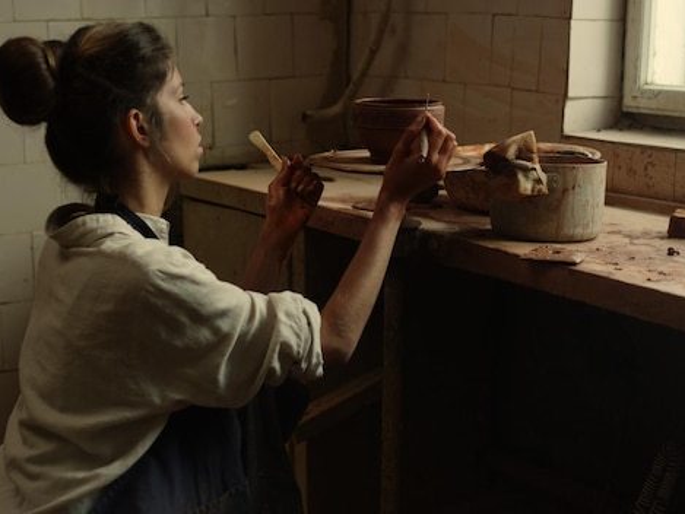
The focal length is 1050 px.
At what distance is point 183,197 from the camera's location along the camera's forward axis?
316 centimetres

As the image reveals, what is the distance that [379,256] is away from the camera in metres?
1.82

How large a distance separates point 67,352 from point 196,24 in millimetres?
1728

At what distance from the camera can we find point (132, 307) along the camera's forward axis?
1562 millimetres

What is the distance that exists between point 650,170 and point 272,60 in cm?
131

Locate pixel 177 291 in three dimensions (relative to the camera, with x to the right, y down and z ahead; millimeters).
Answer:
(-242, 50, 1548)

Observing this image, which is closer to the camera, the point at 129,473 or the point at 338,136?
the point at 129,473

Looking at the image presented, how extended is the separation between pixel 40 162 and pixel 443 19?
1.21 meters

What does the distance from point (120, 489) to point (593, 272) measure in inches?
34.3

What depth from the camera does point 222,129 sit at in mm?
3252

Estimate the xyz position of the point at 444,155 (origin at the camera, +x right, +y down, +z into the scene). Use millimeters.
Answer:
(184, -183, 1896)

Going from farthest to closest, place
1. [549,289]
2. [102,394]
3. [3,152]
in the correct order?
1. [3,152]
2. [549,289]
3. [102,394]

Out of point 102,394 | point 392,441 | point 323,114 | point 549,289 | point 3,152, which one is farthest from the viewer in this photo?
point 323,114

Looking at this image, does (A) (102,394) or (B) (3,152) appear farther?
(B) (3,152)

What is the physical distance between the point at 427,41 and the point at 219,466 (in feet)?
5.76

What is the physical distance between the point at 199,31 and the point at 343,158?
3.34ft

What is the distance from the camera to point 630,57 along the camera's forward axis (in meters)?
2.75

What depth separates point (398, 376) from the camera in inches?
91.2

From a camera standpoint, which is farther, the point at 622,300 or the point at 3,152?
the point at 3,152

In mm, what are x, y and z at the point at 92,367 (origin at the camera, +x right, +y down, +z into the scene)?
(-379, 167, 1600)

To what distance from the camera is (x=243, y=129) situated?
3.30 metres

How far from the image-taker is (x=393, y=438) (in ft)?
7.69

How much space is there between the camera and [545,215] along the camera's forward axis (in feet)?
6.64
